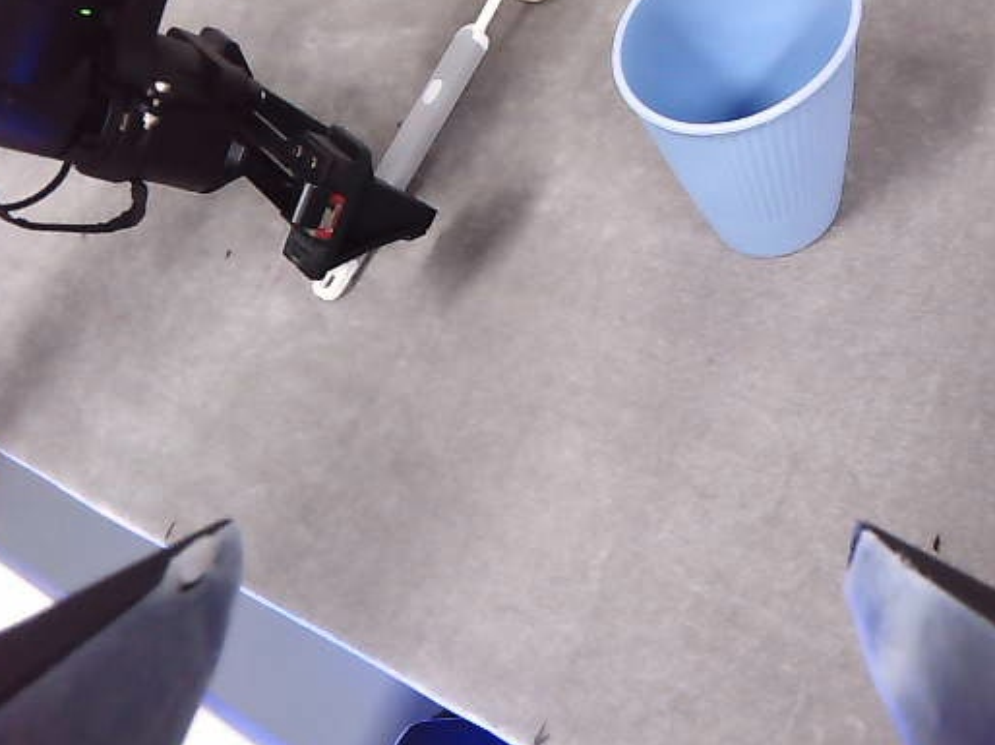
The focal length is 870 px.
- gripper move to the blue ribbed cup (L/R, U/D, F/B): right 7 cm, up 7 cm, forward 25 cm
